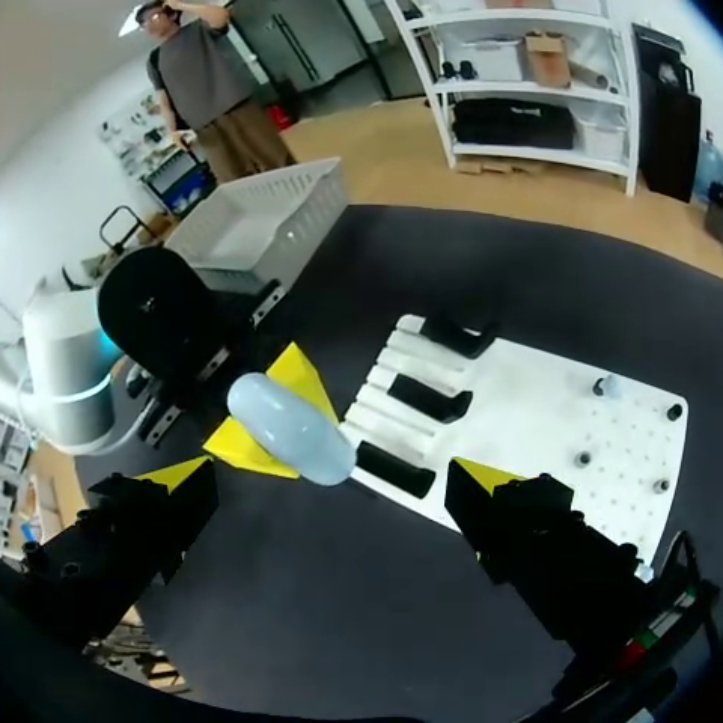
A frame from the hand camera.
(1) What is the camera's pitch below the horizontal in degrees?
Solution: Approx. 54°.
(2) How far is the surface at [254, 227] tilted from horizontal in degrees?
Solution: Approx. 2°.
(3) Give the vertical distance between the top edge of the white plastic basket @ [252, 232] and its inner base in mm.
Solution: Approx. 77 millimetres.
